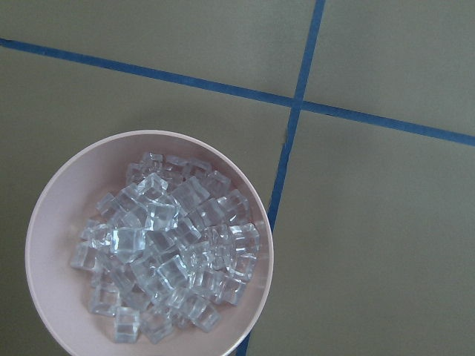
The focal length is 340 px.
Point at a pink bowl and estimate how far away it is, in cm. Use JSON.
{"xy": [94, 172], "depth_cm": 31.2}
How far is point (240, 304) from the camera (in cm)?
30.7
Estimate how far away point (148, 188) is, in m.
0.322
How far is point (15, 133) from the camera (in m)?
0.384
